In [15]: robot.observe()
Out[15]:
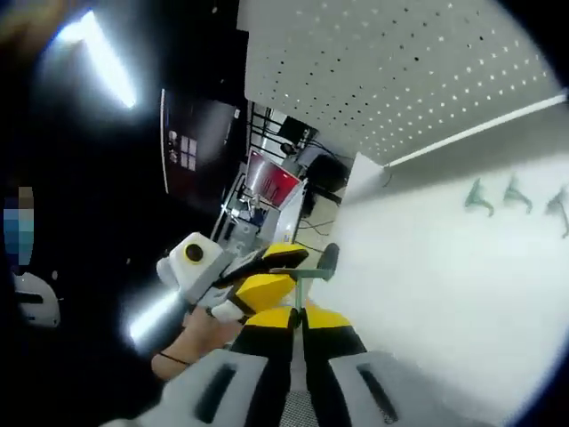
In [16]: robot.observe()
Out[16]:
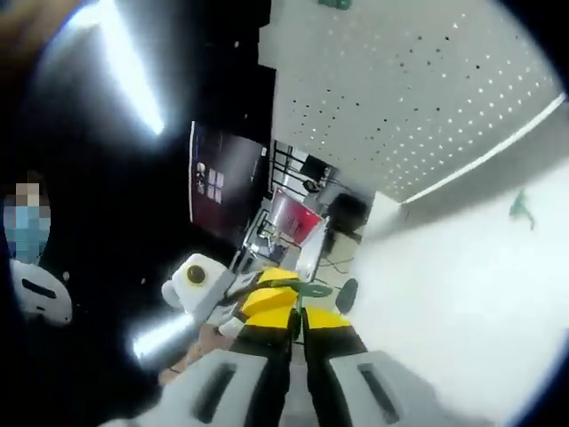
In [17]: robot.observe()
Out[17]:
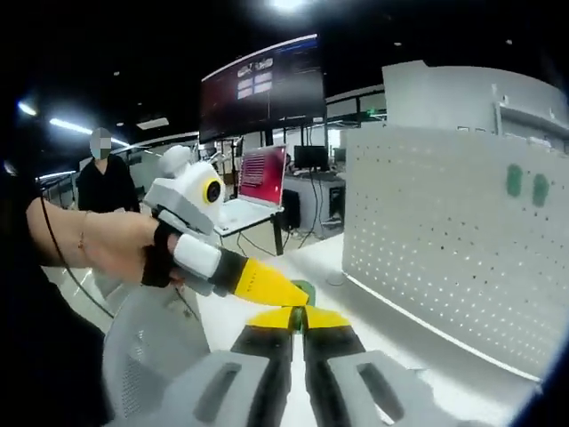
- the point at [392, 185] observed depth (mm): 314
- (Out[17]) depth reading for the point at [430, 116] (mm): 1806
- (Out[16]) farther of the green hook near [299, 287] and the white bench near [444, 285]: white bench
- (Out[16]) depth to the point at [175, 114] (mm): 1767
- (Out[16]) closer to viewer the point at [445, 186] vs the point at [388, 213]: point at [445, 186]
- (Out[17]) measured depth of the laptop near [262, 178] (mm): 772
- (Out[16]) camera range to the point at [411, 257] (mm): 321
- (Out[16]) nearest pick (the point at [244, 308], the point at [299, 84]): point at [244, 308]
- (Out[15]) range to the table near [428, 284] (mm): 201
